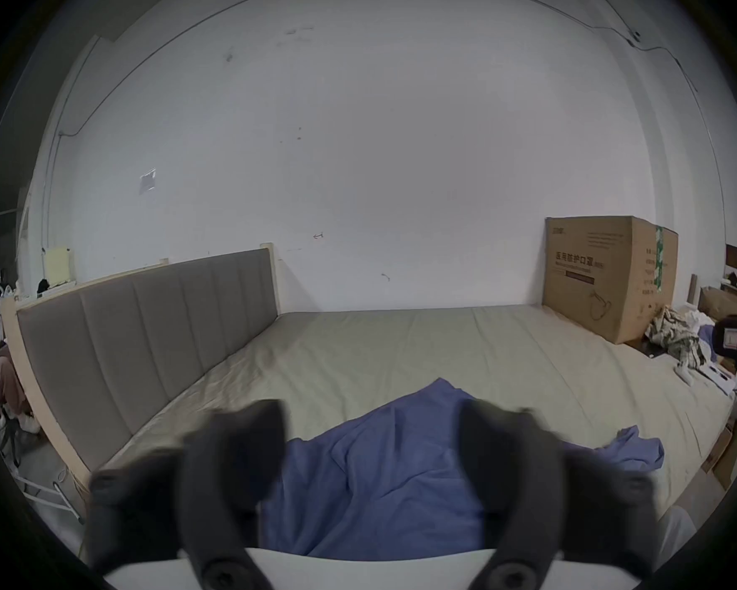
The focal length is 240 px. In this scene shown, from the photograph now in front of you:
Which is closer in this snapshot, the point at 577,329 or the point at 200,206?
the point at 577,329

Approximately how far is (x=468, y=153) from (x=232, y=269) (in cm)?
120.0

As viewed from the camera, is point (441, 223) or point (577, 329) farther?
point (441, 223)

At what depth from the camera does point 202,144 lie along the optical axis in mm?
1060

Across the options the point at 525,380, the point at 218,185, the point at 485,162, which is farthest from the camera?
the point at 218,185

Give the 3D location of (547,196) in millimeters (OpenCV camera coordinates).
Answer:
(983, -547, 991)

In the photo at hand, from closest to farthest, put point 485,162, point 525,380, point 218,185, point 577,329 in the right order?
point 525,380, point 577,329, point 485,162, point 218,185

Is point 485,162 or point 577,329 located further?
point 485,162

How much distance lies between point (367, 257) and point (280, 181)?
61.4 centimetres

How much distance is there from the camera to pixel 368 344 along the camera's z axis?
0.806m

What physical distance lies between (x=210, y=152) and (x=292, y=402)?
148.7 cm

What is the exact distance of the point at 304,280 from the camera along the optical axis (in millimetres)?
1215

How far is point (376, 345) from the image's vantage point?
0.802 meters

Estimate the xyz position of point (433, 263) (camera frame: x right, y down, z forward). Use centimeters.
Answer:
(32.1, -15.5, 114.5)

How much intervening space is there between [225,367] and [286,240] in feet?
2.398

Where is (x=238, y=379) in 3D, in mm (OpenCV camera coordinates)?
(-375, 242, 591)

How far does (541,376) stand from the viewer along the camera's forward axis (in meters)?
0.510

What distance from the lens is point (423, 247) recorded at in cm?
112.9

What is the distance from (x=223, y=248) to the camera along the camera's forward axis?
1205 millimetres

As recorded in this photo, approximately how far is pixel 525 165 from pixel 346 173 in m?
0.953

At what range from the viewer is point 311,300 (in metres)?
1.235

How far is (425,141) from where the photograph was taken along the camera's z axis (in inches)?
39.05

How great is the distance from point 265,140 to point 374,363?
4.108 ft
